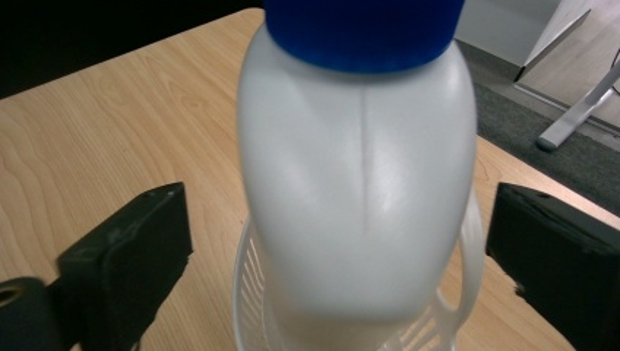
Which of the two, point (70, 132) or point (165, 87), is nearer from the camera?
point (70, 132)

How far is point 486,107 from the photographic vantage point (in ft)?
4.243

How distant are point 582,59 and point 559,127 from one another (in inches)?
23.49

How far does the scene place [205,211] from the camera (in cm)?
28.1

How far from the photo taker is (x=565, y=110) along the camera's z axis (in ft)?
4.147

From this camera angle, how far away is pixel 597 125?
122.6 cm

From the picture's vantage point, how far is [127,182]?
0.301 metres

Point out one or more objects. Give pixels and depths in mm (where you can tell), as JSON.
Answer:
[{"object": "bottle", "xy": [358, 182]}, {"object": "basket", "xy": [468, 242], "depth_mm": 115}]

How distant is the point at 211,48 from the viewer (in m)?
0.442

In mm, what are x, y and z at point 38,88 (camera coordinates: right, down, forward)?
(-336, -108, 392)

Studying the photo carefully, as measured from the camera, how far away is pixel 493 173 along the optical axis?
0.306 m

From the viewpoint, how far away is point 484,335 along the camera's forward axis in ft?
0.716

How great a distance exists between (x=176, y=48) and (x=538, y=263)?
0.483m

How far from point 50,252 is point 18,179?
0.337ft

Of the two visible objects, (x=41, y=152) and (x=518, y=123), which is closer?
(x=41, y=152)

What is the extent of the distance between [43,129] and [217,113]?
190mm

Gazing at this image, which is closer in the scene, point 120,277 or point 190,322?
point 120,277

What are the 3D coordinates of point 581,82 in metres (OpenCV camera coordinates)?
(1.176, -0.400, 1.365)
